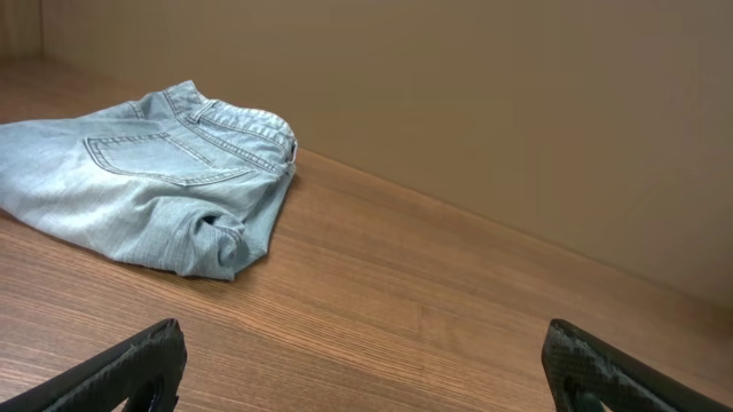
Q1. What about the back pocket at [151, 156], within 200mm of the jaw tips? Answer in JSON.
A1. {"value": false}

